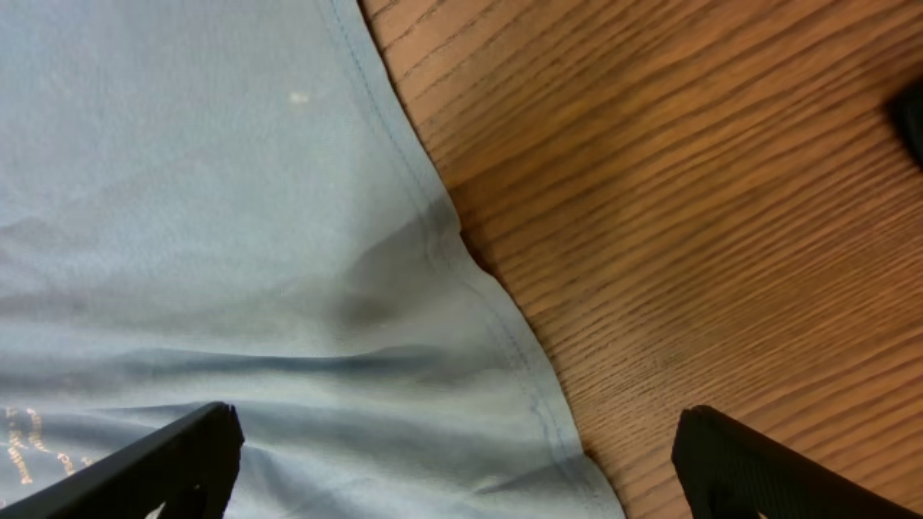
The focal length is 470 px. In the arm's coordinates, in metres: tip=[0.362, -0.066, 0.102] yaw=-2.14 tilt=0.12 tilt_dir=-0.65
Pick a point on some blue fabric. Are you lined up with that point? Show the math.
Blue fabric: at (238, 268)
Where the gripper would land: (456, 260)
Offset right in the image ~ -0.094 m
Offset up in the image ~ -0.005 m
Image right, in the arm's axes = (cos(yaw), sin(yaw)) = (cos(-2.14), sin(-2.14)) = (-0.539, -0.842)
Image up, in the arm's axes = (-sin(yaw), cos(yaw)) = (0.842, -0.539)
Move = offset right * image right + offset up * image up = -0.094 * (-0.539, -0.842) + (-0.005) * (0.842, -0.539) = (0.046, 0.082) m
New position = tip + move = (0.362, -0.066) + (0.046, 0.082) = (0.408, 0.016) m
Length of the move = sqrt(0.046**2 + 0.082**2) = 0.094 m
Lined up (within 0.02 m)? 0.094 >= 0.02, so no
